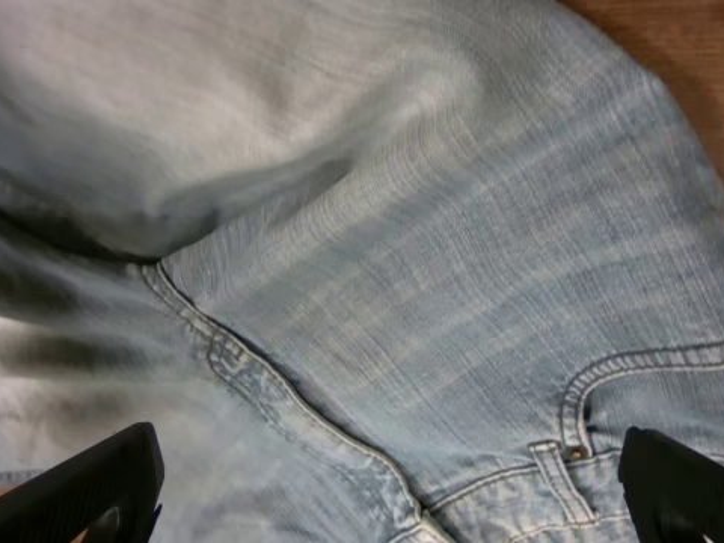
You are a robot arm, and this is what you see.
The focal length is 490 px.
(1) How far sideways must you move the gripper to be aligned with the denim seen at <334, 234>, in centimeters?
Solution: 3.3 left
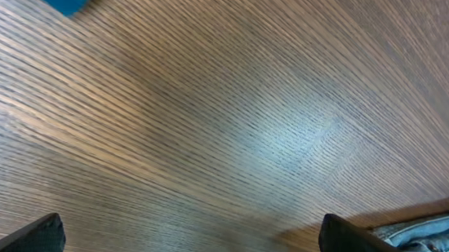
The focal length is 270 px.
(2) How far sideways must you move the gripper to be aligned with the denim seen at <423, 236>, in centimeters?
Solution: 23.6 right
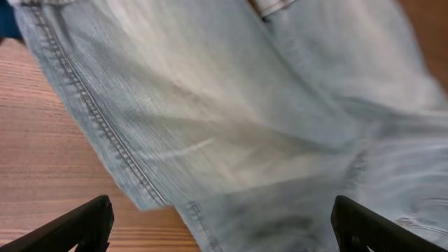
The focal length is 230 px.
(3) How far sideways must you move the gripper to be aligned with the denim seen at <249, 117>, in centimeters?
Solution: 3.0 right
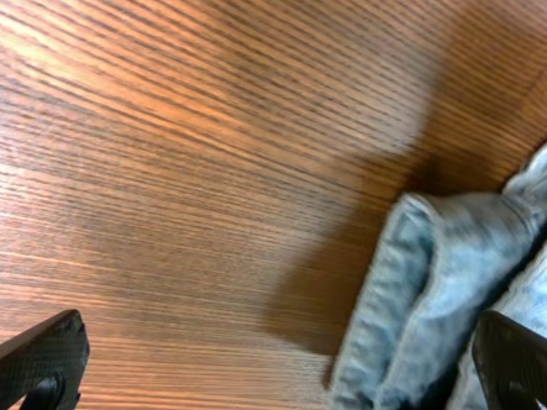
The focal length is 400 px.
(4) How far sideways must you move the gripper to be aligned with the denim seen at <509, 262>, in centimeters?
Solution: 8.1 right
